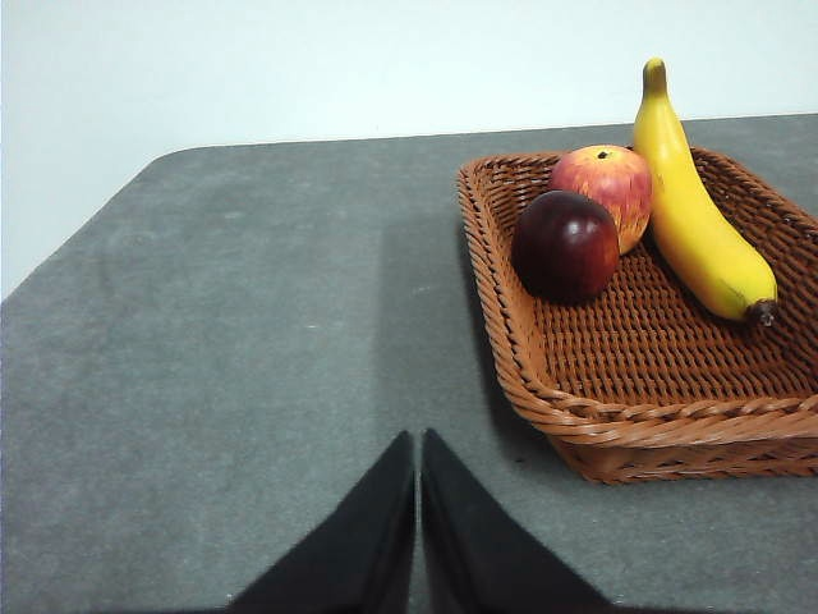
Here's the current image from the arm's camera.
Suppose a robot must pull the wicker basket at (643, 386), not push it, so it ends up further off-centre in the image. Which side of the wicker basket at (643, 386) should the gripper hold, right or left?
right

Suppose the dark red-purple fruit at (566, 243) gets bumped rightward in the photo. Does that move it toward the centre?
no

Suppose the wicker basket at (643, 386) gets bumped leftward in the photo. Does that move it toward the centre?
yes

